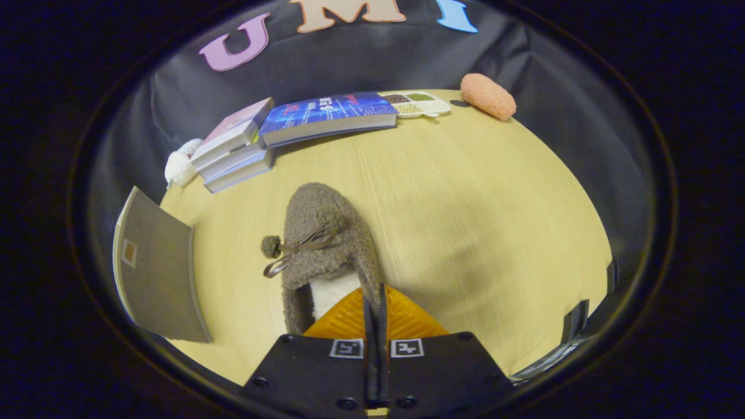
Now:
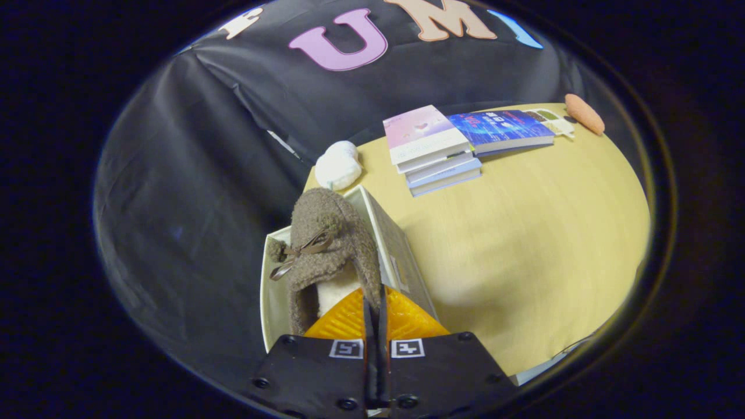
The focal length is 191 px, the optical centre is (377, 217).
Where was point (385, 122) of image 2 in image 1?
[226, 118]
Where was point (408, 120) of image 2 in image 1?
[240, 115]
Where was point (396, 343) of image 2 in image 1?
on the gripper
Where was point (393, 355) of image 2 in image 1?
on the gripper
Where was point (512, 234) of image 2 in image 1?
[262, 238]
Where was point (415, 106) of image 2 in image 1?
[280, 98]
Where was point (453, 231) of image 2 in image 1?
[220, 229]
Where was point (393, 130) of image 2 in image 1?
[220, 127]
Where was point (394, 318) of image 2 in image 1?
on the gripper
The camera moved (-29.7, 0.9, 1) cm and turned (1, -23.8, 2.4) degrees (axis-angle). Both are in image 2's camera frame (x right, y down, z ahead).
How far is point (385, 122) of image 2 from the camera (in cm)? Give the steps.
Match in image 1: (226, 118)
Lens distortion: too large to triangulate
Depth: about 48.5 cm
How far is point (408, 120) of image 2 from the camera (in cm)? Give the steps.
Match in image 1: (240, 115)
Lens distortion: too large to triangulate
Depth: about 44.4 cm
